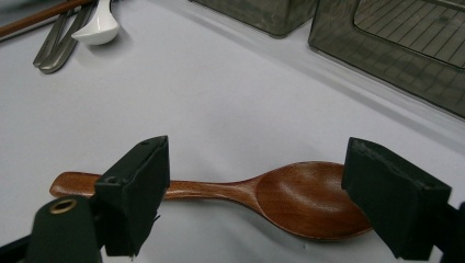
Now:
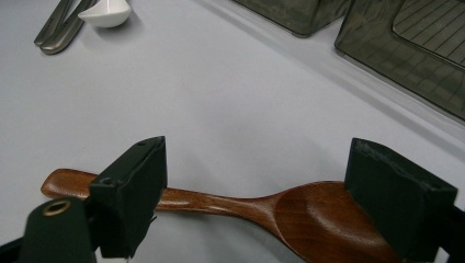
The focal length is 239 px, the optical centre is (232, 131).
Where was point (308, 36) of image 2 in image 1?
[284, 36]
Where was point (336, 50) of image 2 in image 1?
[310, 47]
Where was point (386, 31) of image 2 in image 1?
[349, 26]
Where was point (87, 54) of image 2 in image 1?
[82, 70]
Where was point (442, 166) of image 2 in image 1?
[408, 141]
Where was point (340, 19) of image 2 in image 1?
[311, 18]
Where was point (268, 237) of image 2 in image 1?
[253, 215]
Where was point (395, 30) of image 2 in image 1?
[356, 24]
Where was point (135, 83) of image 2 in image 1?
[128, 92]
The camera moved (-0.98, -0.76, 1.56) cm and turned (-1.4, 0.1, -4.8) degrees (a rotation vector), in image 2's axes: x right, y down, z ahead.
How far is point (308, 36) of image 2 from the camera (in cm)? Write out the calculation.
Match in image 1: (284, 36)
Lens distortion: small
With the camera's turn undone = (284, 36) rotated by (1.4, -0.1, 4.8) degrees = (292, 34)
Parallax in x = 292 - 308 = -16 px
Pixels from centre = 292 - 232 = 60 px
Depth = (focal length * move right - pixels from centre * move ahead) / parallax = (239 * (-0.98) - 60 * 1.56) / (-16) = (-234.22 - 93.6) / (-16) = -327.82 / (-16) = 20.5 cm
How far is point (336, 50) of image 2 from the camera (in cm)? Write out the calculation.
Match in image 1: (310, 47)
Lens distortion: small
With the camera's turn undone = (310, 47) rotated by (1.4, -0.1, 4.8) degrees = (317, 47)
Parallax in x = 317 - 336 = -19 px
Pixels from centre = 317 - 232 = 85 px
Depth = (focal length * move right - pixels from centre * move ahead) / parallax = (239 * (-0.98) - 85 * 1.56) / (-19) = (-234.22 - 132.6) / (-19) = -366.82 / (-19) = 19.3 cm
